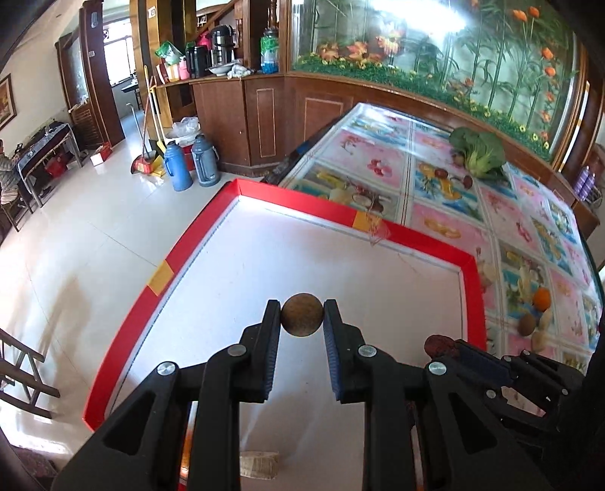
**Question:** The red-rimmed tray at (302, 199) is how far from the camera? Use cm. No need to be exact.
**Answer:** 22 centimetres

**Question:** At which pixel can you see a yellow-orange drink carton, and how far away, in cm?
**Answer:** can't see any yellow-orange drink carton

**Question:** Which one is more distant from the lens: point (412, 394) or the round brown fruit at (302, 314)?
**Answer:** the round brown fruit at (302, 314)

